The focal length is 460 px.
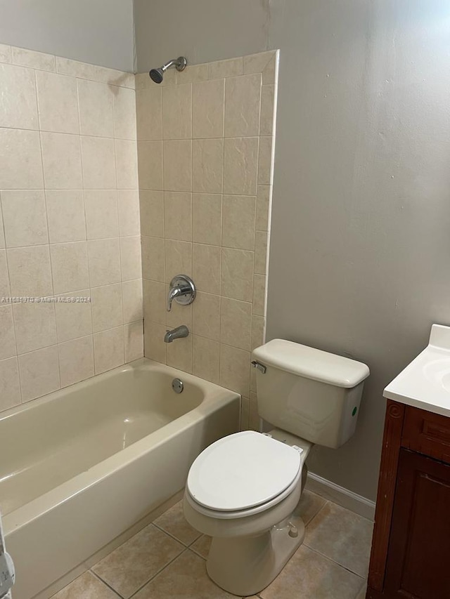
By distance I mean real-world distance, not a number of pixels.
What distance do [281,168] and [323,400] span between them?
928 mm

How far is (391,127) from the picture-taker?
1.54m

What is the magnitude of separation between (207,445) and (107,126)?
1573 mm

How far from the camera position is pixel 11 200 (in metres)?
1.88

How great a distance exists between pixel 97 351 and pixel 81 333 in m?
0.14

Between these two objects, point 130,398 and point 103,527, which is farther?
point 130,398

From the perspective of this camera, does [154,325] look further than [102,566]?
Yes

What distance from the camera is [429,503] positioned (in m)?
1.26

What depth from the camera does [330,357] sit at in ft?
5.87

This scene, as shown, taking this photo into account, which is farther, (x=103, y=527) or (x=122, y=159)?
(x=122, y=159)

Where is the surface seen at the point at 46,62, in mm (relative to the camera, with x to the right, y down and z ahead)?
(-744, -989, 1905)

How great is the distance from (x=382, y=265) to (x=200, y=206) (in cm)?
88

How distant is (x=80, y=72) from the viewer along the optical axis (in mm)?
2029

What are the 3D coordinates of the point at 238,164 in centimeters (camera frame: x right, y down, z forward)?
(6, -58, 195)

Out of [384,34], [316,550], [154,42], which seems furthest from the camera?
[154,42]

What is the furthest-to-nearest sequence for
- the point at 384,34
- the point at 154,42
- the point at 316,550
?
the point at 154,42
the point at 316,550
the point at 384,34

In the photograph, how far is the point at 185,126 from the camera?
209 centimetres

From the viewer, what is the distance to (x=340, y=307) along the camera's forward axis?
1807mm

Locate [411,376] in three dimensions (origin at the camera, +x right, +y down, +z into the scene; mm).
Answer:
(560, 230, 1370)

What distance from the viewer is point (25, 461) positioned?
2.04 meters

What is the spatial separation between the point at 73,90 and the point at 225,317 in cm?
122

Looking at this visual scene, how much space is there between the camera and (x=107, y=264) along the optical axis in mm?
2309

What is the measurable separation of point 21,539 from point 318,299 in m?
1.33
